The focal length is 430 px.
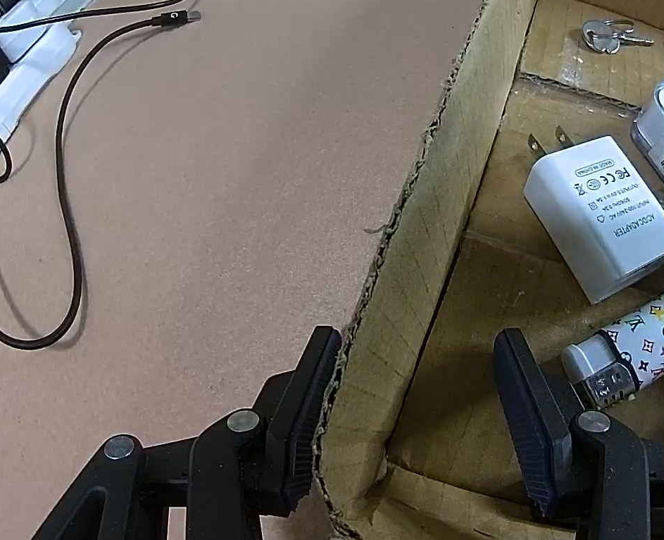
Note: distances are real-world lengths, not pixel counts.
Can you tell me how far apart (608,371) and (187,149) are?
18.6 cm

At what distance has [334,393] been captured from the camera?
76mm

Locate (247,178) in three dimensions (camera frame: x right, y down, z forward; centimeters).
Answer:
(-3.5, -3.6, 17.3)

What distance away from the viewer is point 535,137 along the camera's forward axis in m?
0.150

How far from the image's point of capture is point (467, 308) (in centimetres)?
13.2

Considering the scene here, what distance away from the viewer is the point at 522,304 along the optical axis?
129 millimetres

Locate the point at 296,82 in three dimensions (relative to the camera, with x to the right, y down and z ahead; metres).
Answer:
(-0.019, -0.086, 0.188)

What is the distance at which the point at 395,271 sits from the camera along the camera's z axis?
88mm

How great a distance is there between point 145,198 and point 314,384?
0.427 feet

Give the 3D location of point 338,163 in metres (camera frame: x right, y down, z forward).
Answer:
(0.002, -0.041, 0.168)

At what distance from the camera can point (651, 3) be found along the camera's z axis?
152 millimetres

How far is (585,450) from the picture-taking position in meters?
0.068

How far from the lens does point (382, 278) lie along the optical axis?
8.3 cm

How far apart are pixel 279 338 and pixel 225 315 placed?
0.074 feet

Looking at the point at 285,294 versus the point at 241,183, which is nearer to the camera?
the point at 285,294

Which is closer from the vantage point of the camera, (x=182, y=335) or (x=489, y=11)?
(x=489, y=11)

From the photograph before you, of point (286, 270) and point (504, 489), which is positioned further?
point (286, 270)

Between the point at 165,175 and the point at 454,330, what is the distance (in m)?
0.138

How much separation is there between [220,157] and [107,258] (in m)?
0.068

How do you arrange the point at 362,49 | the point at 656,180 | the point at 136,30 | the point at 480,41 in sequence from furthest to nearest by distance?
the point at 136,30 → the point at 362,49 → the point at 656,180 → the point at 480,41

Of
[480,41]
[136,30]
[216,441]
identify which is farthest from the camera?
[136,30]

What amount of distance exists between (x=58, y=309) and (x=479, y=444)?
0.180m

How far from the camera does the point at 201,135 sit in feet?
0.614
